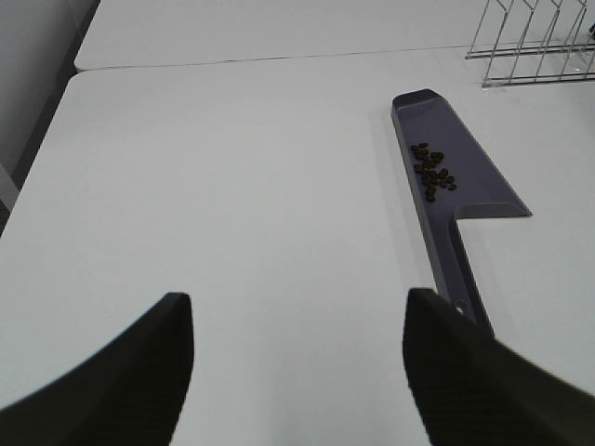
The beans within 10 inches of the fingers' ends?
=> No.
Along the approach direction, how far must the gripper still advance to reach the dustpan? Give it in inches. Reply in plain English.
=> About 12.4 inches, forward only.
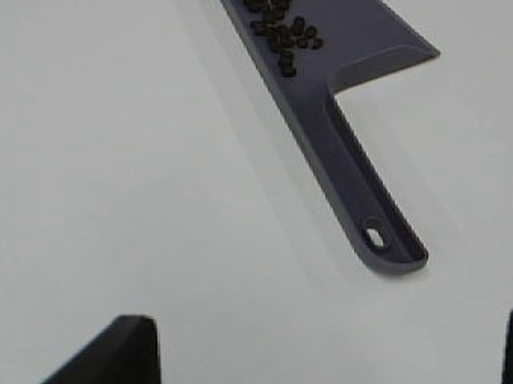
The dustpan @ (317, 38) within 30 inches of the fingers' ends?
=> Yes.
